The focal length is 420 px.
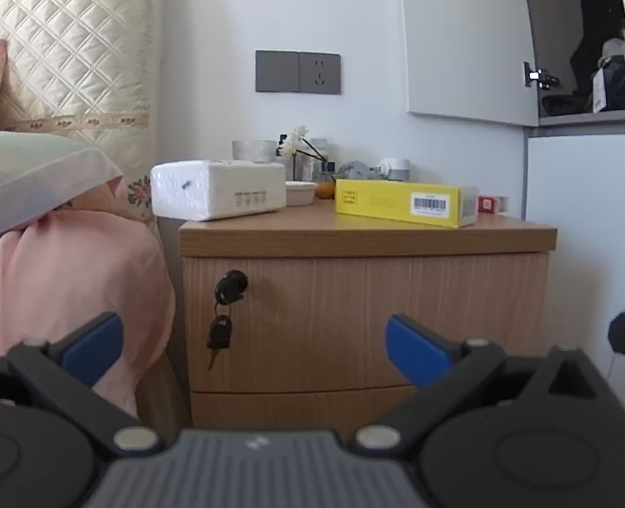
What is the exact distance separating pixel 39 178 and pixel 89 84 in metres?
0.303

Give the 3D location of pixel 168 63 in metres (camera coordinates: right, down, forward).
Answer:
(-0.275, -0.372, 0.706)

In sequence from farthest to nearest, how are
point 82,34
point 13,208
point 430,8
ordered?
point 430,8, point 82,34, point 13,208

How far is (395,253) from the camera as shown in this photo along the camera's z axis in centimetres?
37.8

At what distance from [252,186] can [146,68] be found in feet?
1.223

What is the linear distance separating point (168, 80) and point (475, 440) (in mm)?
808

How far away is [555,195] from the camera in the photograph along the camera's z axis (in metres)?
0.785

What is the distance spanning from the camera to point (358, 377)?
1.341 feet

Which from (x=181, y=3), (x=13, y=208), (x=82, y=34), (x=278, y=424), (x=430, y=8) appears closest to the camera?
(x=13, y=208)

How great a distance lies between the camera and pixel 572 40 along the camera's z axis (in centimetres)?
81.1

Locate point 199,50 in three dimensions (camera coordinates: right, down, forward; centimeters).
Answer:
(-21.4, -39.6, 71.3)

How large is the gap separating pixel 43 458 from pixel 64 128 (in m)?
0.676

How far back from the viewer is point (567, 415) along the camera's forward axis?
0.206 ft

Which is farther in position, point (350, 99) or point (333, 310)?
point (350, 99)

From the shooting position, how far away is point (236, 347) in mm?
382

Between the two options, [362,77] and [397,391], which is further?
[362,77]

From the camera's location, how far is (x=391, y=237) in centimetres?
37.3

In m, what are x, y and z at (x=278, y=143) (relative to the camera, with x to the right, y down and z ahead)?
(-0.063, -0.211, 0.770)

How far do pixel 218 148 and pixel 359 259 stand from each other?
1.601ft

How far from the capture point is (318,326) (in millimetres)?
390

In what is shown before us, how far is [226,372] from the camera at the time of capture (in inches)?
15.22

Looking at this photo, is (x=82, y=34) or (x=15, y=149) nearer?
(x=15, y=149)

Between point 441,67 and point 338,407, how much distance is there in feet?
2.321
